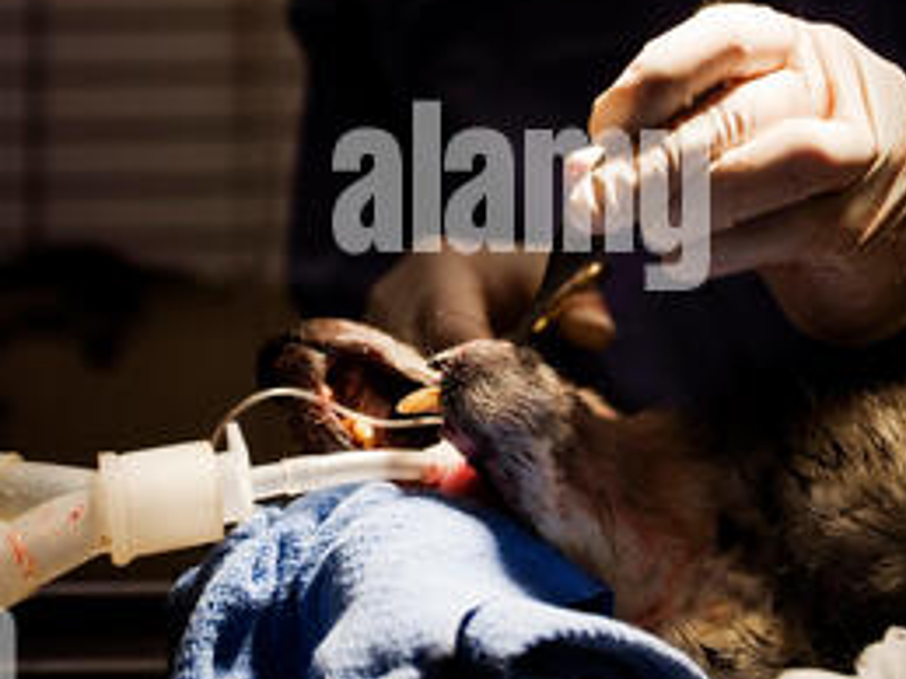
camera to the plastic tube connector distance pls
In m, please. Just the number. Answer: 0.779
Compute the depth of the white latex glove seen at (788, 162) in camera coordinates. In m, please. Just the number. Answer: 0.780
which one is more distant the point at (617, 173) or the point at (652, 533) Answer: point at (652, 533)
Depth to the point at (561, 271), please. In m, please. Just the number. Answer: 0.837
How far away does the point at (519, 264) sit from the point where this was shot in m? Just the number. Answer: 0.852
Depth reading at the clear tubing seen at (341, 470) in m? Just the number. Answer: 0.812
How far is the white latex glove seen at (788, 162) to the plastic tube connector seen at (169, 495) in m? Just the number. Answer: 0.248
